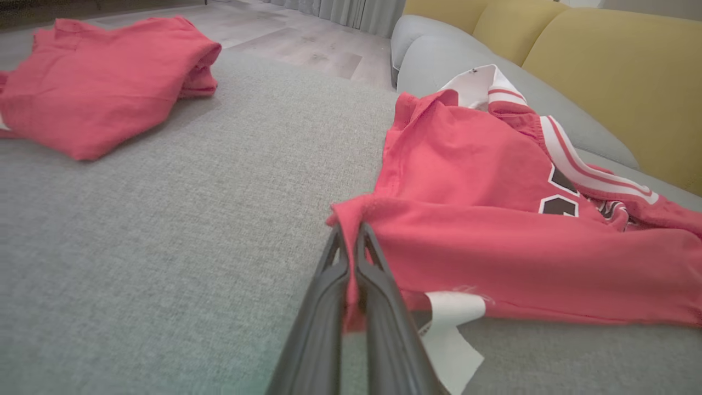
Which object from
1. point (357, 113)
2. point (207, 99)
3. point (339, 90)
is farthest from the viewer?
point (339, 90)

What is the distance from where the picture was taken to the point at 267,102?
257 millimetres

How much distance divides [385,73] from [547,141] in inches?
76.02

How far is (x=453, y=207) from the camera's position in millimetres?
134

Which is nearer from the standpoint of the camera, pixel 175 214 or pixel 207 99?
pixel 175 214

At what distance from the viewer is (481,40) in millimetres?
2003

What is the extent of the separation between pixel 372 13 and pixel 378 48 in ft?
2.757

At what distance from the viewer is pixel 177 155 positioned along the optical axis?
176 millimetres

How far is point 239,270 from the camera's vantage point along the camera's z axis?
0.436 feet

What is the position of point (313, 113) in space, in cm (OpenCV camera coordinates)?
(-3.6, -9.3, 25.8)

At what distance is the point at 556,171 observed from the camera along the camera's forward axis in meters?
0.208

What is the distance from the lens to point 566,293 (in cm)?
14.4

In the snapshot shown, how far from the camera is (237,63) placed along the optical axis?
33.2 cm

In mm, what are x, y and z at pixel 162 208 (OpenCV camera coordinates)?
(-104, 0, 146)

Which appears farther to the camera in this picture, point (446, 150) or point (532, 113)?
point (532, 113)

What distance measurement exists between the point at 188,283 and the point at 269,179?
80 millimetres

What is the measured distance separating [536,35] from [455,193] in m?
1.702

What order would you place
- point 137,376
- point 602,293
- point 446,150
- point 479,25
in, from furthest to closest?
point 479,25 > point 446,150 > point 602,293 > point 137,376

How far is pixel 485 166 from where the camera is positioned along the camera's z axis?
0.193 m

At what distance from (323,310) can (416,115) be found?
0.200 metres

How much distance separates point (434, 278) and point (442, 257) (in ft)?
0.035

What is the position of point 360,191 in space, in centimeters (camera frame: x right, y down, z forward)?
(0.7, -1.3, 18.9)
